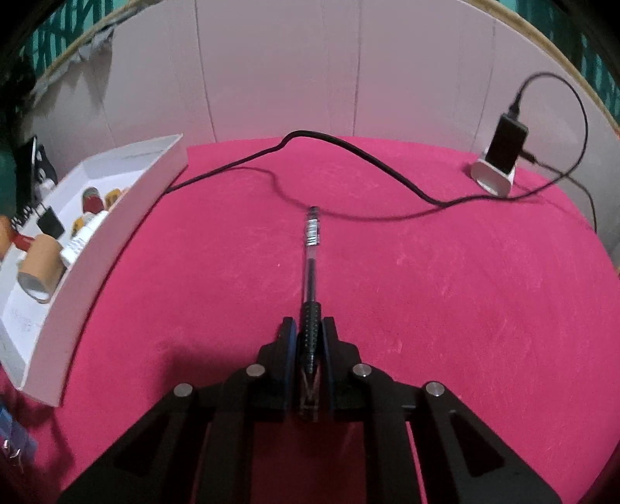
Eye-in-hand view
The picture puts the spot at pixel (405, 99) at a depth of nine inches.
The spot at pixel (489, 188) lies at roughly eight inches from the camera.
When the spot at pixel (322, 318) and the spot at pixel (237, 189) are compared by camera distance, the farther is the spot at pixel (237, 189).
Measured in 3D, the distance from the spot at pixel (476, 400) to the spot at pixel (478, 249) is five inches.
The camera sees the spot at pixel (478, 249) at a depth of six inches.
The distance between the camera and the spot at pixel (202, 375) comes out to four inches.
